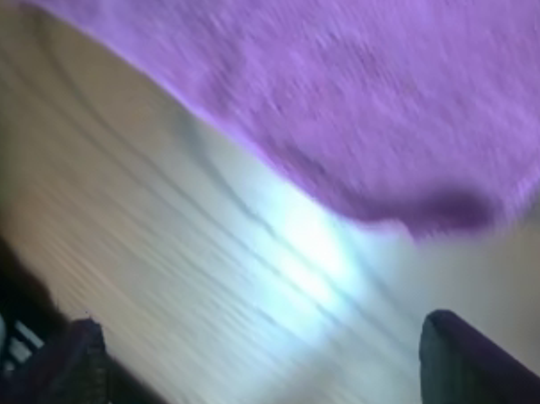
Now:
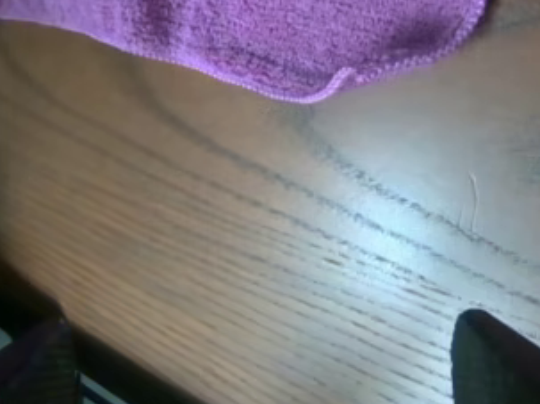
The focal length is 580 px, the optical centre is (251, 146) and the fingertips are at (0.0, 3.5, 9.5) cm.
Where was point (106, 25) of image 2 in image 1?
[173, 82]
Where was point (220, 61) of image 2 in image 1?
[272, 151]
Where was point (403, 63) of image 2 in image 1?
[448, 233]
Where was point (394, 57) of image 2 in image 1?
[441, 226]
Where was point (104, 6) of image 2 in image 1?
[176, 67]
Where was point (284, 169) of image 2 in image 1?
[313, 257]
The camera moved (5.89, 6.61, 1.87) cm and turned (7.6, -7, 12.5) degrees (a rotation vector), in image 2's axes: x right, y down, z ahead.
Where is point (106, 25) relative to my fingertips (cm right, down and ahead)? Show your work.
Match in image 1: (173, 82)
Lens distortion: small
Corrected for the turn = (173, 82) rotated by (-7.6, 7, -12.5) degrees = (241, 169)
Shift in y = 169 - 25 = 144 px
Pixels from centre = 169 - 146 = 23 px
Depth = (focal length * move down - pixels from centre * move ahead) / shift = (580 * 6.61 - 23 * 1.87) / 144 = (3833.8 - 43.01) / 144 = 3790.79 / 144 = 26.3 cm
Right of the camera = (x - centre x) * depth / focal length = (106 - 251) * 26.3 / 580 = -6.6 cm
Down from the camera = (y - centre y) * depth / focal length = (25 - 146) * 26.3 / 580 = -5.5 cm
From the fingertips = (right, down, depth) - fingertips = (-6.6, -5.5, 26.3) - (0.0, 3.5, 9.5) = (-6.6, -9.0, 16.8) cm
Would the fingertips close on that exact spot? no
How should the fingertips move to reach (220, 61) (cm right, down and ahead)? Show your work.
Match in image 1: (272, 151)
Lens distortion: small
Corrected for the turn = (272, 151) rotated by (-7.6, 7, -12.5) degrees = (353, 216)
Shift in y = 216 - 61 = 155 px
Pixels from centre = 216 - 146 = 70 px
Depth = (focal length * move down - pixels from centre * move ahead) / shift = (580 * 6.61 - 70 * 1.87) / 155 = (3833.8 - 130.9) / 155 = 3702.9 / 155 = 23.9 cm
Right of the camera = (x - centre x) * depth / focal length = (220 - 251) * 23.9 / 580 = -1.3 cm
Down from the camera = (y - centre y) * depth / focal length = (61 - 146) * 23.9 / 580 = -3.5 cm
From the fingertips = (right, down, depth) - fingertips = (-1.3, -3.5, 23.9) - (0.0, 3.5, 9.5) = (-1.3, -7.0, 14.4) cm
Would the fingertips close on that exact spot? no
